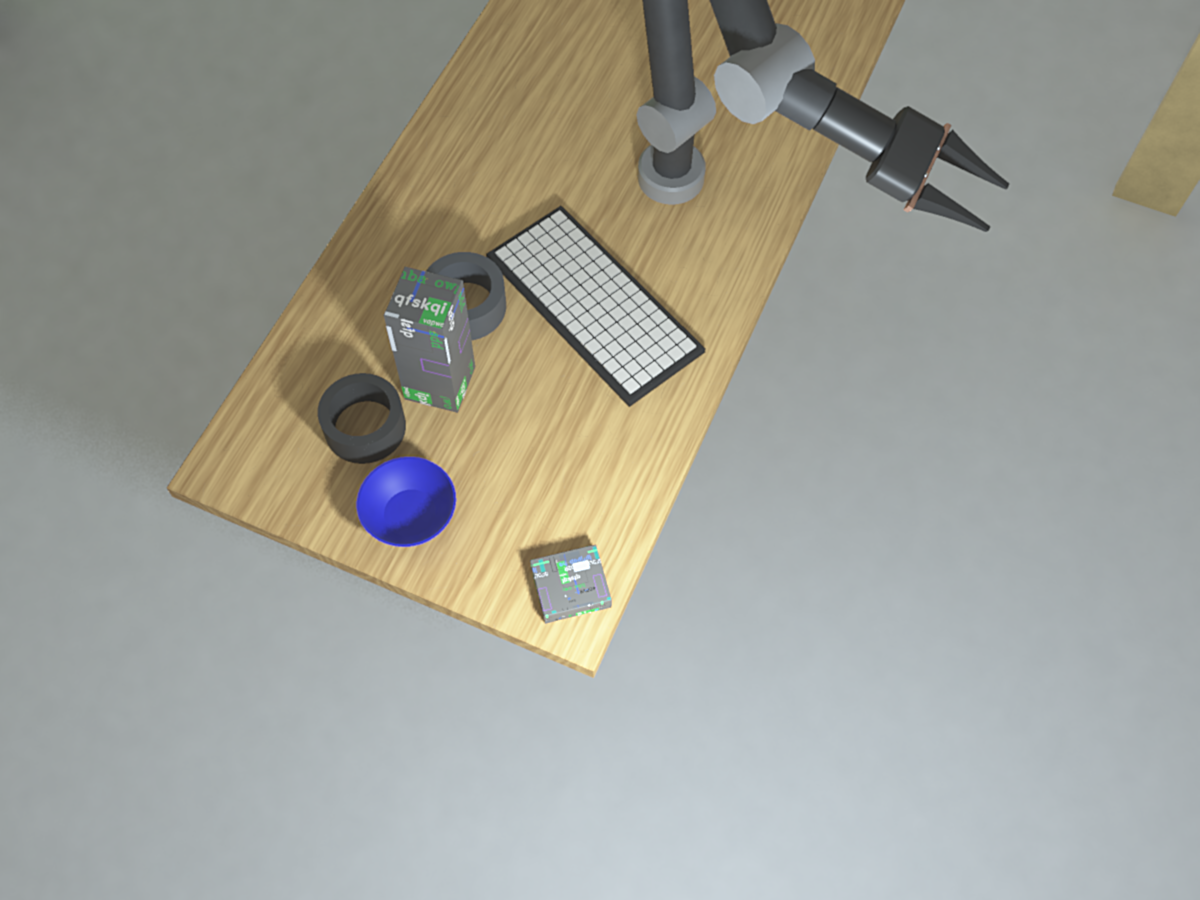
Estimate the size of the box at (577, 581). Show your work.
Real size ≈ 8.1 cm
Opposite edges: (537, 592), (604, 575)
Size in the image = √((604 − 537)² + (592 − 575)²) = 69 px
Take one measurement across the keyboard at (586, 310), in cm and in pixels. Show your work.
Real size ≈ 12.8 cm
Opposite edges: (561, 335), (627, 272)
Size in the image = √((627 − 561)² + (335 − 272)²) = 91 px
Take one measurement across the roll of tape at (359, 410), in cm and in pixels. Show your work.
Real size ≈ 11.5 cm
Opposite edges: (348, 375), (376, 461)
Size in the image = √((376 − 348)² + (461 − 375)²) = 90 px
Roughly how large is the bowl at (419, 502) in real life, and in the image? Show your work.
Real size ≈ 11.8 cm
Opposite edges: (357, 502), (455, 502)
Size in the image = 455 − 357 = 98 px
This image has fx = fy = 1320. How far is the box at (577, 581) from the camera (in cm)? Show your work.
Depth = focal length × real size ÷ size in the image = 1320 × 8.1 ÷ 69 = 155.0 cm
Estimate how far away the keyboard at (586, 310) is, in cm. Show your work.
Depth = focal length × real size ÷ size in the image = 1320 × 12.8 ÷ 91 = 185.7 cm
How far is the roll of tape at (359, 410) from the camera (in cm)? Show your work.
Depth = focal length × real size ÷ size in the image = 1320 × 11.5 ÷ 90 = 168.7 cm
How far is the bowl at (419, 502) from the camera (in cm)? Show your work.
Depth = focal length × real size ÷ size in the image = 1320 × 11.8 ÷ 98 = 158.9 cm
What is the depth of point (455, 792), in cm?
213.5
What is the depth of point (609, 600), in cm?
153.4
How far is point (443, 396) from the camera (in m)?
1.65
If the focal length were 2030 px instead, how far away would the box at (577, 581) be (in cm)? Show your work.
Depth = focal length × real size ÷ size in the image = 2030 × 8.1 ÷ 69 = 238.3 cm
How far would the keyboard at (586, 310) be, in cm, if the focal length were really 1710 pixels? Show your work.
Depth = focal length × real size ÷ size in the image = 1710 × 12.8 ÷ 91 = 240.5 cm
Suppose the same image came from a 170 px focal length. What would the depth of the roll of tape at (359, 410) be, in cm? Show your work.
Depth = focal length × real size ÷ size in the image = 170 × 11.5 ÷ 90 = 21.7 cm
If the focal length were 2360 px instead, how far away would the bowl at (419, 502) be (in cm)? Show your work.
Depth = focal length × real size ÷ size in the image = 2360 × 11.8 ÷ 98 = 284.2 cm
